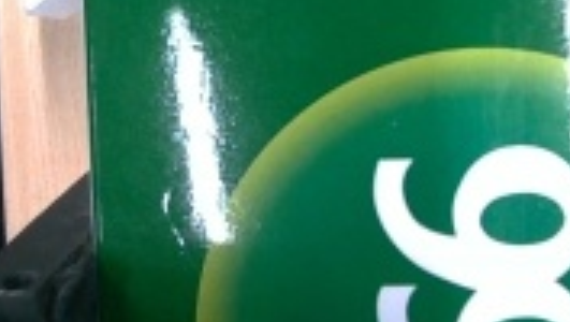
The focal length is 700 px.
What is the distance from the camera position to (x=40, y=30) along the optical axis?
0.861 ft

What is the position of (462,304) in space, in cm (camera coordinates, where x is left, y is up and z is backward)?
(-1.7, -1.4, -6.7)

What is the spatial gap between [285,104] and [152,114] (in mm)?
13

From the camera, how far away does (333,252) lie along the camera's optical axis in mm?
69

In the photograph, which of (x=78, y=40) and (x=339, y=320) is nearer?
(x=339, y=320)

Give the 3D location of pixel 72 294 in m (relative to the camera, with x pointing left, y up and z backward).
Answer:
(0.020, -0.013, -0.072)

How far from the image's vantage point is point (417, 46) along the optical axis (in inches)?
2.58

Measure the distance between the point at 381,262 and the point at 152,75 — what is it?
2.9 centimetres

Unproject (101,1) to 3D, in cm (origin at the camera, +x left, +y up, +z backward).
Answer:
(1.8, 1.6, -7.2)

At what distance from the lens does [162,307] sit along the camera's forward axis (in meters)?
0.074

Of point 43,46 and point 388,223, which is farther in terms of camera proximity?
point 43,46

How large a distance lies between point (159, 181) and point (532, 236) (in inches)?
1.47

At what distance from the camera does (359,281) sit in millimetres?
69

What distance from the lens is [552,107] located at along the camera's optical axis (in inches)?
2.51

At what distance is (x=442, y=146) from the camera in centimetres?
6.6

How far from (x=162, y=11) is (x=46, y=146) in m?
0.202

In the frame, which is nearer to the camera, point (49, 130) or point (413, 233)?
point (413, 233)

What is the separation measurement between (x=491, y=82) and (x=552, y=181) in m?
0.011

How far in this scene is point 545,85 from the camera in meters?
0.064

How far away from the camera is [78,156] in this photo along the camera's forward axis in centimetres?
25.9

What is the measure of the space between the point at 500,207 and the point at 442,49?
0.016 metres
